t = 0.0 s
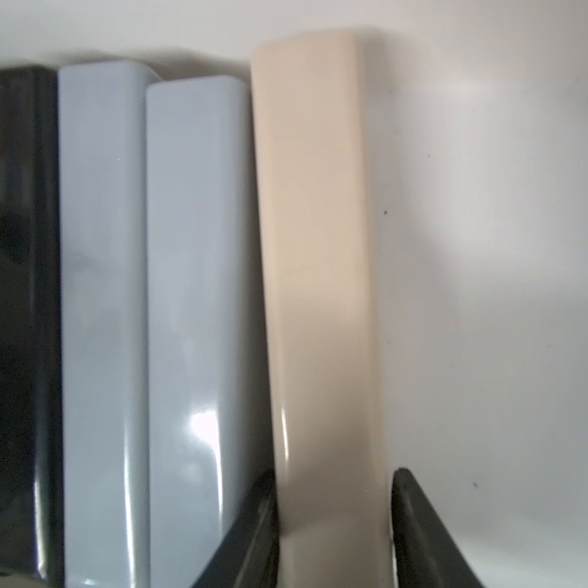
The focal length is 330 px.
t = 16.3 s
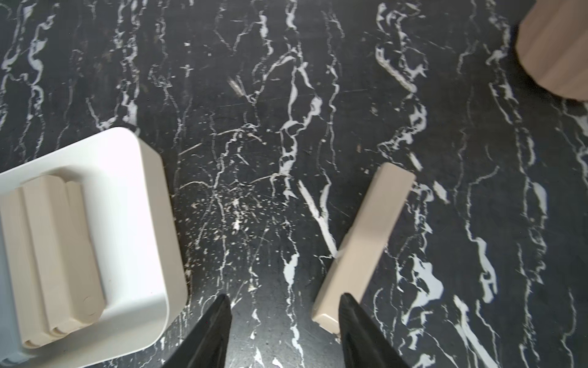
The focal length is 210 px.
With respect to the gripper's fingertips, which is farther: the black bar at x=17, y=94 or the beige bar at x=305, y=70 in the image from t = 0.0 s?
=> the black bar
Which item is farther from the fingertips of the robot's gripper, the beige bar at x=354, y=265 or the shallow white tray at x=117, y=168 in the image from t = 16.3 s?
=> the shallow white tray
